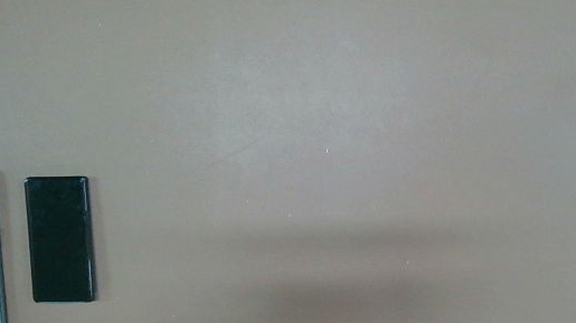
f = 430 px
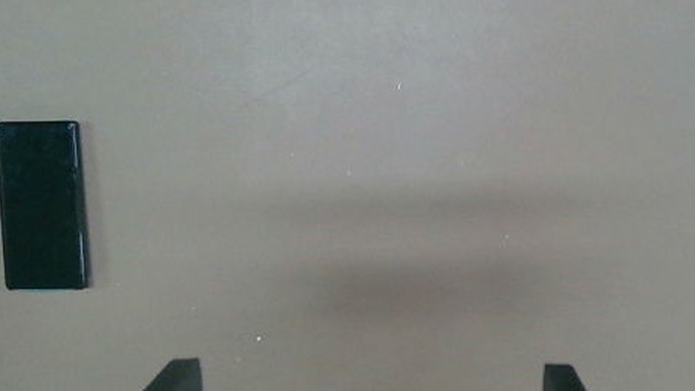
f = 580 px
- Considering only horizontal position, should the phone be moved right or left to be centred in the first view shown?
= right
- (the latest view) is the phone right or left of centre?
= left
